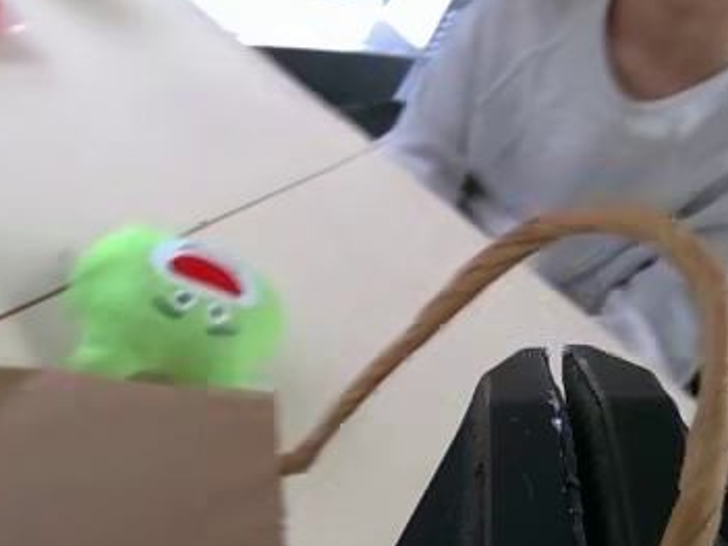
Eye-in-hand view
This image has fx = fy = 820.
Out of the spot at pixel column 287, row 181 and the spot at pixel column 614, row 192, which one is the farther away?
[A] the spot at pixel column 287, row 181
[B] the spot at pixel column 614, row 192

B

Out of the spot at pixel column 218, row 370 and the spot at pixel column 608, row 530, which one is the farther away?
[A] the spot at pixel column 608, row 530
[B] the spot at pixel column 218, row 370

B

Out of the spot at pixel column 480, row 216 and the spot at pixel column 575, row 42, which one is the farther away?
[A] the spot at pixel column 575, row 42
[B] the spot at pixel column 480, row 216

B

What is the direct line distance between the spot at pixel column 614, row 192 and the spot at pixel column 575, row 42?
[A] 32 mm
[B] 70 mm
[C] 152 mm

C

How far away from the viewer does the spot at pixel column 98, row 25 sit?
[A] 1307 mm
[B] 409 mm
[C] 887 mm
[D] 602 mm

D

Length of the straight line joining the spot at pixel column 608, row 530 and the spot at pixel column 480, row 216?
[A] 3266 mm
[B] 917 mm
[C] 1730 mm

B

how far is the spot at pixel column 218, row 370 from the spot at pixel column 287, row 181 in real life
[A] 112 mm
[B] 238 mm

B

